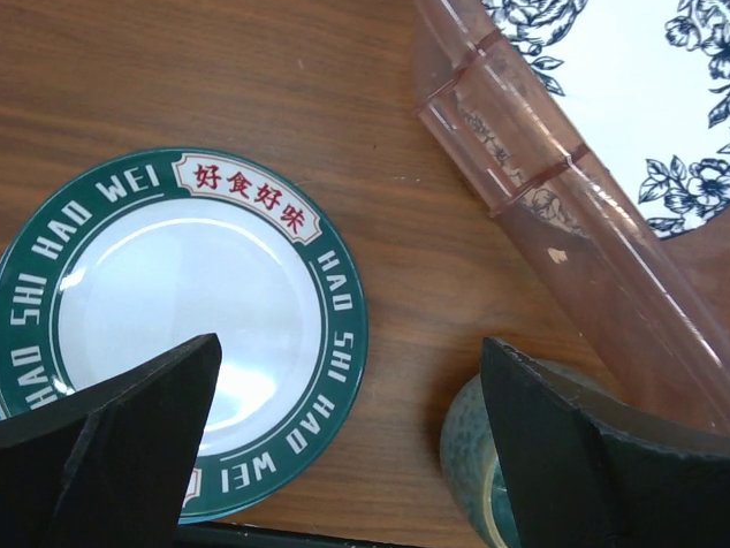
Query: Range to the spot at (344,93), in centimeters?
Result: 28.6 cm
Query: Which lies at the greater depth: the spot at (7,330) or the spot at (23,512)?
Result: the spot at (7,330)
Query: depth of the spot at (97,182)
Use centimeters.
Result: 24.1 cm
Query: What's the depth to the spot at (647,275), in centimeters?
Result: 13.7 cm
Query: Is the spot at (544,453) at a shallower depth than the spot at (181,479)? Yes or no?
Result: yes
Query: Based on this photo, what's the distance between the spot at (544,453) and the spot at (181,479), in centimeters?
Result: 9.2 cm
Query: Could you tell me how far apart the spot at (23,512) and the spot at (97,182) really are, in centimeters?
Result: 21.5 cm
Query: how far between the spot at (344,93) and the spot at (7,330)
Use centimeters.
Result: 23.3 cm
